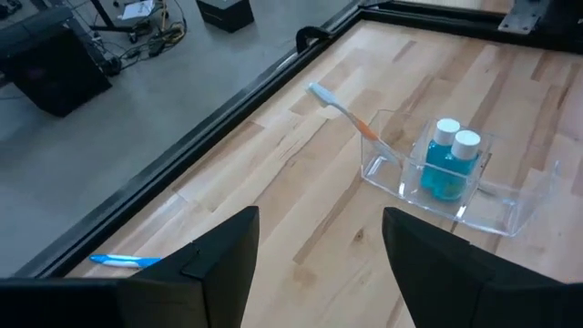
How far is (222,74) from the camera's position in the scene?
2298 mm

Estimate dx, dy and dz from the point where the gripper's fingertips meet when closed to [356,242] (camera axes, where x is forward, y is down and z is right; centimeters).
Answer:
(23.3, 6.9, 6.3)

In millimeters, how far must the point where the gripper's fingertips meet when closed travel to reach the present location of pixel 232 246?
42

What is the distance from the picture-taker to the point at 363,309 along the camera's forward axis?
29.6 cm

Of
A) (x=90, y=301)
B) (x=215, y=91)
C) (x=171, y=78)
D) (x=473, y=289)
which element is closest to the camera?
(x=90, y=301)

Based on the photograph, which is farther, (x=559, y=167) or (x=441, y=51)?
(x=441, y=51)

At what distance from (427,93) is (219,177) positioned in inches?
14.24

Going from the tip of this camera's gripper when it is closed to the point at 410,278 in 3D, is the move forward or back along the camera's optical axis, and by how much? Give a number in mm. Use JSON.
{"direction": "back", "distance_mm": 24}

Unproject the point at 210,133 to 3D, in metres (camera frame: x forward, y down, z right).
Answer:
(0.487, -0.055, -0.137)

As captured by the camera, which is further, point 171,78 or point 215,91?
point 171,78

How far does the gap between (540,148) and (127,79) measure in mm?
2815

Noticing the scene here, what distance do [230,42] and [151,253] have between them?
2569mm

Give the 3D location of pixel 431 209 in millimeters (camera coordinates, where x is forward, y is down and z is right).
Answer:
(353, 51, 165)

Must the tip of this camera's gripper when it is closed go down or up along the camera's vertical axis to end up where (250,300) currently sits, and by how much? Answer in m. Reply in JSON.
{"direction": "down", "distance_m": 0.126}

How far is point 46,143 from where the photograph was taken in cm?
208.1

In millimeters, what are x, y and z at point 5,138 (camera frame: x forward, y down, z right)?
(2195, -215, -2164)

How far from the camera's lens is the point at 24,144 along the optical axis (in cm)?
211.2

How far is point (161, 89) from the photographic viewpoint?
2.293 m

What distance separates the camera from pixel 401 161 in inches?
15.92

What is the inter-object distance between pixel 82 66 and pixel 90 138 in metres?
0.617

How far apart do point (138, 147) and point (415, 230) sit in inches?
82.58

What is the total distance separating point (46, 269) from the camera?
0.372 meters

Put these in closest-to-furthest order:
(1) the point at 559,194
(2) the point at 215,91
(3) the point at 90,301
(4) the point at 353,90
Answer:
(3) the point at 90,301 → (1) the point at 559,194 → (4) the point at 353,90 → (2) the point at 215,91

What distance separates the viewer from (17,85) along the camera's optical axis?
2051 millimetres

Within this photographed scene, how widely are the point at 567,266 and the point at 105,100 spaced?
2763 mm

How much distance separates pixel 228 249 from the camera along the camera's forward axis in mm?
73

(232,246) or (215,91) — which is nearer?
(232,246)
